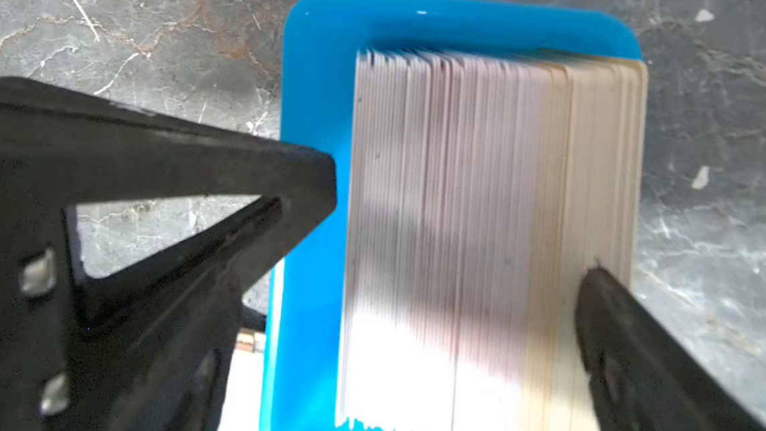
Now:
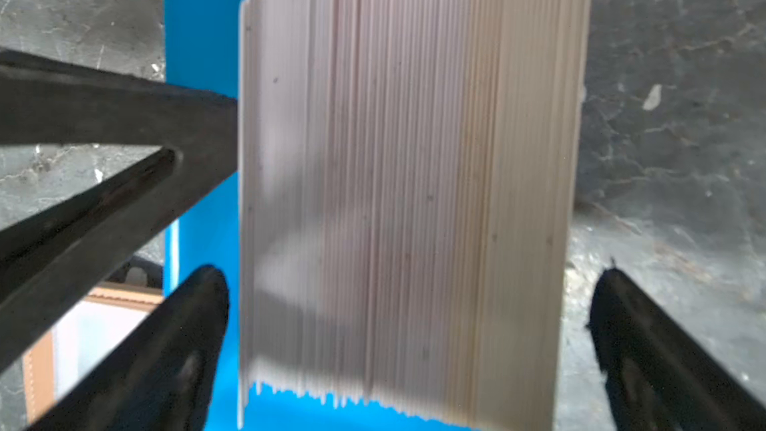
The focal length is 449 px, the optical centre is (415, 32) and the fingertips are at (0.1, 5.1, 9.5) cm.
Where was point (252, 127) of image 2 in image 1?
[358, 193]
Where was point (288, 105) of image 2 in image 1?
[388, 177]
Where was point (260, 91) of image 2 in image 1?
[364, 163]
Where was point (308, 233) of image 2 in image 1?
[402, 288]
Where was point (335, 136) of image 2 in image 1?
[427, 206]
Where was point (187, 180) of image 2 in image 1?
[292, 225]
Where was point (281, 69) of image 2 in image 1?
[382, 146]
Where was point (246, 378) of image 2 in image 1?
[341, 415]
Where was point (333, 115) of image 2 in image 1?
[426, 188]
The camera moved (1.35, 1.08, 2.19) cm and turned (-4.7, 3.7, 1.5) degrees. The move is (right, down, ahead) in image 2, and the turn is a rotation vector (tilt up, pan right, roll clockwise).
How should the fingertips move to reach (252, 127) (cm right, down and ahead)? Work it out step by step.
In image 1: (358, 193)
Lens distortion: small
Without the rotation = (358, 193) rotated by (4.7, -3.7, -1.5) degrees = (334, 156)
Parallax in x = 334 - 252 = 82 px
Pixels from centre = 334 - 415 = -81 px
Depth = (focal length · move right - pixels from centre · move ahead) / parallax = (449 · 1.35 - (-81) · 2.19) / 82 = (606.15 - (-177.39)) / 82 = 783.54 / 82 = 9.6 cm
Right of the camera = (x - centre x) · depth / focal length = (252 - 415) · 9.6 / 449 = -3.5 cm
Down from the camera = (y - centre y) · depth / focal length = (127 - 32) · 9.6 / 449 = 2.0 cm
Offset = (right, down, depth) - fingertips = (-3.5, 2.0, 9.6) - (0.1, 5.1, 9.5) = (-3.6, -3.1, 0.1) cm
Between the fingers? no
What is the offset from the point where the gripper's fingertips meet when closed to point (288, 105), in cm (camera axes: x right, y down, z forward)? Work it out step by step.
In image 1: (388, 177)
Lens distortion: small
Without the rotation = (388, 177) rotated by (4.7, -3.7, -1.5) degrees = (363, 139)
Parallax in x = 363 - 288 = 75 px
Pixels from centre = 363 - 415 = -52 px
Depth = (focal length · move right - pixels from centre · move ahead) / parallax = (449 · 1.35 - (-52) · 2.19) / 75 = (606.15 - (-113.88)) / 75 = 720.03 / 75 = 9.6 cm
Right of the camera = (x - centre x) · depth / focal length = (288 - 415) · 9.6 / 449 = -2.7 cm
Down from the camera = (y - centre y) · depth / focal length = (105 - 32) · 9.6 / 449 = 1.6 cm
Offset = (right, down, depth) - fingertips = (-2.7, 1.6, 9.6) - (0.1, 5.1, 9.5) = (-2.8, -3.5, 0.1) cm
Between the fingers? no
